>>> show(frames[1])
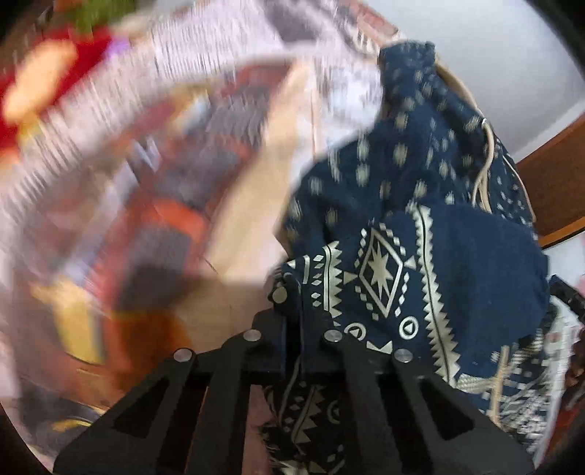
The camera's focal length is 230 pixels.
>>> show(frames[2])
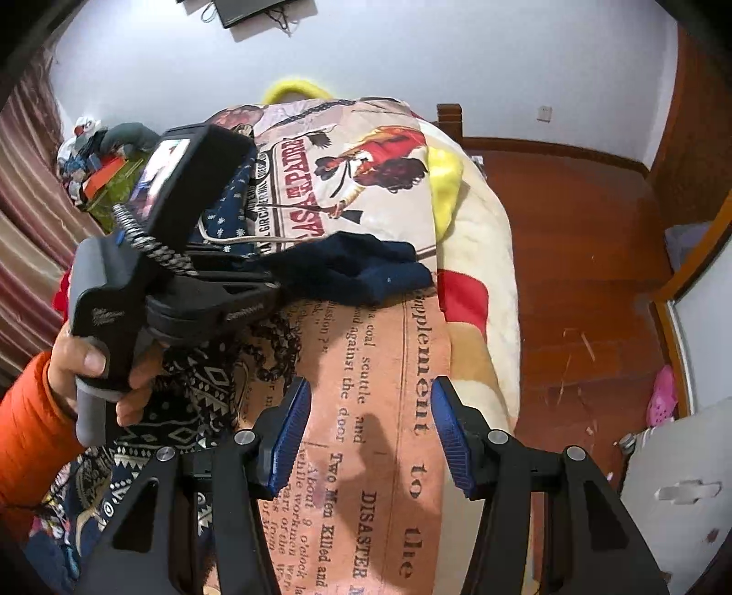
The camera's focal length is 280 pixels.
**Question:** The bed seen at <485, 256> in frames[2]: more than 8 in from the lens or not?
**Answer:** yes

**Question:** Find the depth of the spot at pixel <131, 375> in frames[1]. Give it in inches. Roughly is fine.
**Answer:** 3

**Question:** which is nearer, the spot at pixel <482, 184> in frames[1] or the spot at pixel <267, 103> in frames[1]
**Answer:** spot at pixel <267, 103> in frames[1]

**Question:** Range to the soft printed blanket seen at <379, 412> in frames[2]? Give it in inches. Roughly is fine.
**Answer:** 7

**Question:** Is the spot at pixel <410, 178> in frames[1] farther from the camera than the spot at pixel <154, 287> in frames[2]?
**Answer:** yes

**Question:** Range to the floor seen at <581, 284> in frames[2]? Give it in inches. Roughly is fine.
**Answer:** 31

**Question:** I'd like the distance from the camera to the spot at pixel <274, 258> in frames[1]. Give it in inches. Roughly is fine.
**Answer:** 6

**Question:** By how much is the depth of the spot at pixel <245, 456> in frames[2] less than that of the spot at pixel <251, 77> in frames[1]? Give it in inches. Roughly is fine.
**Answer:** 4

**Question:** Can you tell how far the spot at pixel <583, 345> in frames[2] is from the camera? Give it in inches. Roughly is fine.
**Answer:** 27

